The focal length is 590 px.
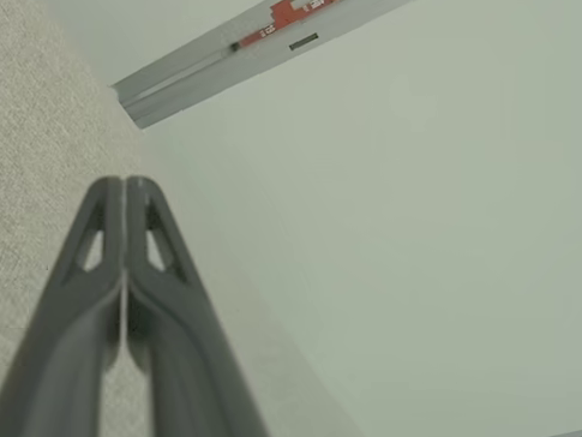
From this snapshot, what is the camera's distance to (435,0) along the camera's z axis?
71.9 centimetres

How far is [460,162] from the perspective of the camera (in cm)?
86.3

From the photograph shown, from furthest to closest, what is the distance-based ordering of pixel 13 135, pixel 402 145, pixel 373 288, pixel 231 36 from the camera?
pixel 373 288 > pixel 402 145 > pixel 231 36 > pixel 13 135

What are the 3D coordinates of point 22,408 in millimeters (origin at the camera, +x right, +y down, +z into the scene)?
(-27, 20, 57)

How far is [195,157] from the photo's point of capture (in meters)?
0.816

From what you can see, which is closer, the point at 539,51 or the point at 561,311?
the point at 539,51

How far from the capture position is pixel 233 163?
2.724 feet

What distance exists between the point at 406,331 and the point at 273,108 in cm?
48.0

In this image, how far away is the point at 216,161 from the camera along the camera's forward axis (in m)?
0.825

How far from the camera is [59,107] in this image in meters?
0.331

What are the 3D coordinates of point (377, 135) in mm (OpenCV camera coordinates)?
(108, -111, 822)

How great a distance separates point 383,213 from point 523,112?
0.702 ft

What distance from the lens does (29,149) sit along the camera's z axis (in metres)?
0.282

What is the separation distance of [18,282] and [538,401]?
1141 millimetres

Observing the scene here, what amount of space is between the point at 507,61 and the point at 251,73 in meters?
0.294

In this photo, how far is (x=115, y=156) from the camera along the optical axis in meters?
0.384

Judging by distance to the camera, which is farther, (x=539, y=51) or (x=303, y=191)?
(x=303, y=191)

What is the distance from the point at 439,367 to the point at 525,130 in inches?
18.63

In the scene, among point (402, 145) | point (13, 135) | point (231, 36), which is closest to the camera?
point (13, 135)

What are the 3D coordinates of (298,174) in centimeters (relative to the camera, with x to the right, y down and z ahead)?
(0.9, -6.2, 85.1)

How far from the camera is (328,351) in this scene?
3.599 feet

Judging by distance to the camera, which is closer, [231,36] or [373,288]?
[231,36]

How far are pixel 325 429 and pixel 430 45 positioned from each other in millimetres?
449
